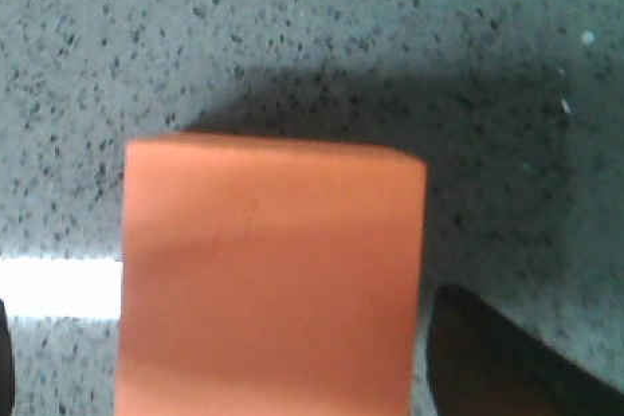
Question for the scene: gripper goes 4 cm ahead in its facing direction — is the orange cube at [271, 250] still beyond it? nope
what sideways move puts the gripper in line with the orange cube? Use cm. 0.8 to the right
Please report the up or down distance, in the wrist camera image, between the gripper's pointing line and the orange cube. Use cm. 0.8 up
